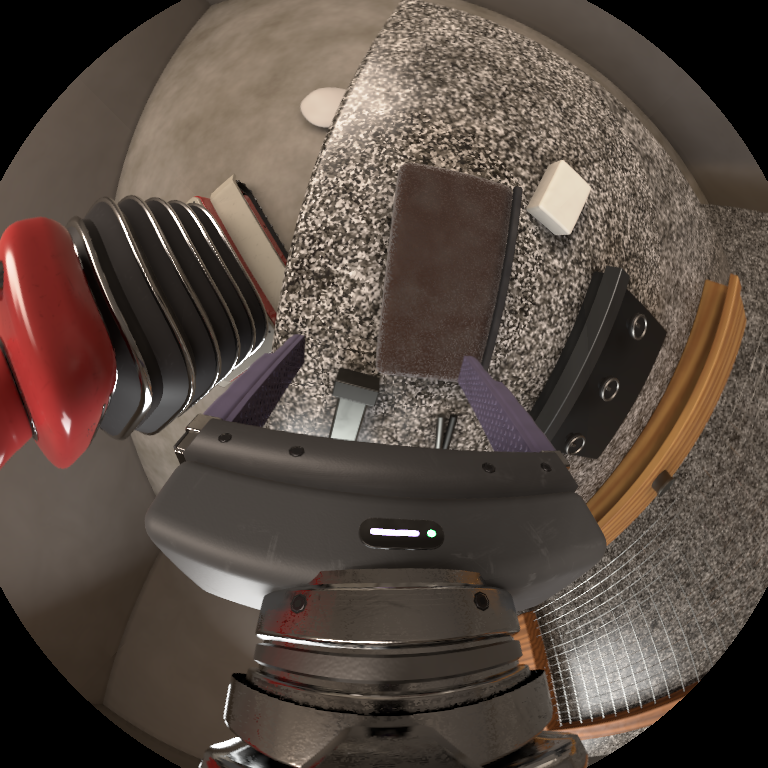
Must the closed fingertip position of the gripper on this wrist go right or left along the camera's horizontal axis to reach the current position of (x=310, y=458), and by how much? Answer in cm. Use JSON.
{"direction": "left", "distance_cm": 2.1}

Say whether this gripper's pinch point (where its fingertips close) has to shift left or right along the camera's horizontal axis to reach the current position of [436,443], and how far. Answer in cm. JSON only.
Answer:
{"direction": "right", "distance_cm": 9.9}

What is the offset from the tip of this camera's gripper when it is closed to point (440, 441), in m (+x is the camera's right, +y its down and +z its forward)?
(0.106, 0.128, 0.268)

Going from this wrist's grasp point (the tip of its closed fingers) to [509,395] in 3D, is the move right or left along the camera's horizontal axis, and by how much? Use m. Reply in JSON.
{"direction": "right", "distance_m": 0.077}

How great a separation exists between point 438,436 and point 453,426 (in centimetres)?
3.4

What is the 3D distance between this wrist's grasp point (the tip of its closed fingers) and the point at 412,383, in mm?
238

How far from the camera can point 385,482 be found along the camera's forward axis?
0.07 metres

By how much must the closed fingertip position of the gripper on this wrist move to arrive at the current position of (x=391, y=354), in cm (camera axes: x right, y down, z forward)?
(0.9, -1.6, 11.3)

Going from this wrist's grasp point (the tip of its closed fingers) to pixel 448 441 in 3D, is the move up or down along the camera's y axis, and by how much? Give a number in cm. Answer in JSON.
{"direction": "down", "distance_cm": 12.9}

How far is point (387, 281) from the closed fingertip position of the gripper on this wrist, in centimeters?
12.4

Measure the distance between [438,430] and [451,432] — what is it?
0.083ft

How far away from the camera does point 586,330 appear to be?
0.34m

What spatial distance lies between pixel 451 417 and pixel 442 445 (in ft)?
0.22

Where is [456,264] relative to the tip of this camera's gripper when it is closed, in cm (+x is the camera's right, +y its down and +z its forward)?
(8.3, -11.6, 6.2)

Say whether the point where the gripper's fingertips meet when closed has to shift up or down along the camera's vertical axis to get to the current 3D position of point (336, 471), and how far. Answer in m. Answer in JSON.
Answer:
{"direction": "down", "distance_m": 0.044}

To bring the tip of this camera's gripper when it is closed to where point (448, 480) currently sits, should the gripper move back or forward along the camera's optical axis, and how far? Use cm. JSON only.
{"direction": "back", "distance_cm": 13.9}

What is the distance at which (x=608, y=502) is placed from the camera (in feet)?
1.82

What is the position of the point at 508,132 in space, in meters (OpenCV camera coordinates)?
(0.195, -0.395, 0.240)

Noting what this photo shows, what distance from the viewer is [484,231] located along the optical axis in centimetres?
25.0

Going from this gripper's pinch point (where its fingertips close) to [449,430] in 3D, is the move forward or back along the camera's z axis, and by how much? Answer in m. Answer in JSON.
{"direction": "forward", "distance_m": 0.259}
